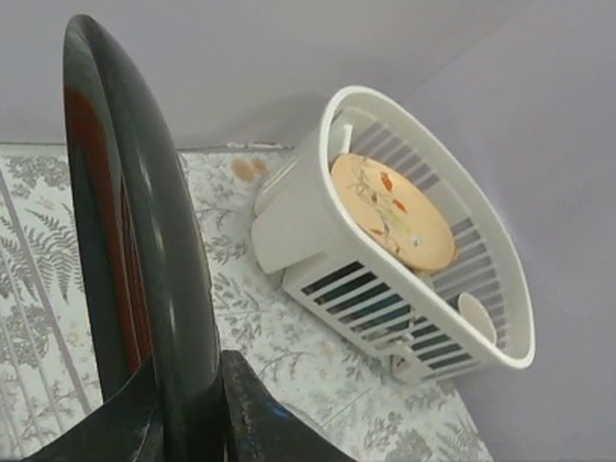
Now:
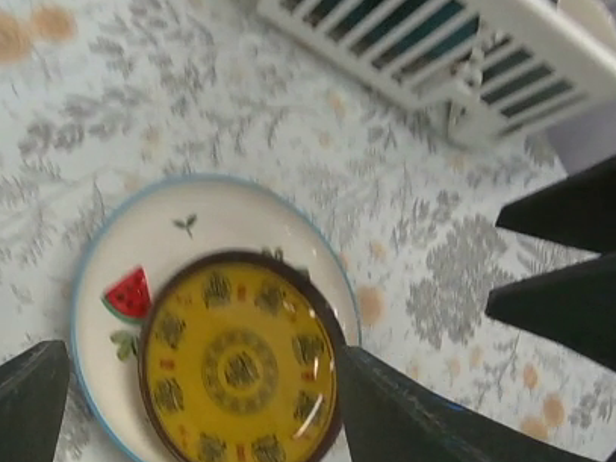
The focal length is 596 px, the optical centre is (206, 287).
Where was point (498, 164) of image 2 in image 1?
[422, 394]
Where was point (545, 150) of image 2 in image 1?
[449, 386]
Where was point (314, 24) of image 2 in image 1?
[320, 303]
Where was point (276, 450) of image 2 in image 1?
out of view
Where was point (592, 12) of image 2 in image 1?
[477, 310]
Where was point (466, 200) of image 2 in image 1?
[405, 419]
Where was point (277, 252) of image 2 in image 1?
hidden
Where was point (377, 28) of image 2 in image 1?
[360, 311]
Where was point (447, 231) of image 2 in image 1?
[395, 439]
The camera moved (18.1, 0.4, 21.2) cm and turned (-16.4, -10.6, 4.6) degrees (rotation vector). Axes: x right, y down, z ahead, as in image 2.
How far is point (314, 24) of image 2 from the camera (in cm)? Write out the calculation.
Match in image 1: (320, 303)
Lens distortion: small
Corrected for the turn = (320, 303) rotated by (16.4, 10.6, -4.6) degrees = (441, 109)
Shift in x = 441 - 314 = 127 px
Pixels from centre = 441 - 206 = 235 px
Depth = (focal length * move right - pixels from centre * move ahead) / shift = (596 * 18.1 - 235 * 21.2) / 127 = (10787.6 - 4982) / 127 = 5805.6 / 127 = 45.7 cm
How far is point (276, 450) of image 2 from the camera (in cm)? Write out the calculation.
Match in image 1: out of view, so can't triangulate
Depth ~ 37.8 cm
